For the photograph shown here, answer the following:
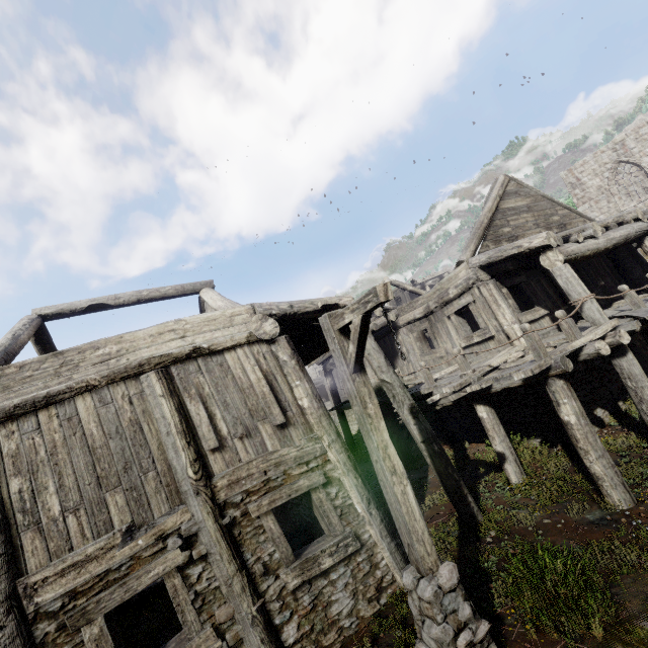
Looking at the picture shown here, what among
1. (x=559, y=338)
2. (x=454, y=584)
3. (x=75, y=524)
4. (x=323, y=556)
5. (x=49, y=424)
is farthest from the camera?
(x=559, y=338)

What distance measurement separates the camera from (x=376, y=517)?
6.00 meters

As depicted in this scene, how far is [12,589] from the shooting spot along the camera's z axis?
401cm

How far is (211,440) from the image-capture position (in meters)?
5.48

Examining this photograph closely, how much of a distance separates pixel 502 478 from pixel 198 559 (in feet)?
24.7

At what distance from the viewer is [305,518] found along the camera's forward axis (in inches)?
337

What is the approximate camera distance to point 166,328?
6.00 metres

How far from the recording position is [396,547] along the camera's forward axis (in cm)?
595

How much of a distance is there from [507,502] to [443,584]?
13.6 feet

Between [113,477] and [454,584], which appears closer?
[454,584]

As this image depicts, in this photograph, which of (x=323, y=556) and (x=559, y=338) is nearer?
(x=323, y=556)

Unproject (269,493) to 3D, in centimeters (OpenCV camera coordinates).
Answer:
(-93, 290, 554)

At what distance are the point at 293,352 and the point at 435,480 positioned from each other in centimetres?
667

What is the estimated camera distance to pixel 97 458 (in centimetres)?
489

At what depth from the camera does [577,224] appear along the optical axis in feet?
43.9

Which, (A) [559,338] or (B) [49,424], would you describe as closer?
(B) [49,424]

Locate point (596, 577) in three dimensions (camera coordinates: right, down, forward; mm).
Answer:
(3658, 3400, 4344)

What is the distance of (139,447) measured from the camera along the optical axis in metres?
5.15

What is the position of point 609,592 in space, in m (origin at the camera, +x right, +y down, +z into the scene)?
(3.82, 3.60, 4.34)

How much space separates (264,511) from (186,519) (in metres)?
1.19

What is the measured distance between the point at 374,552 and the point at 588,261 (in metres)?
13.1

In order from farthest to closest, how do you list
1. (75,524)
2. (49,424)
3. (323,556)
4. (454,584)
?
(323,556) → (49,424) → (75,524) → (454,584)

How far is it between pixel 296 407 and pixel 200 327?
239 centimetres
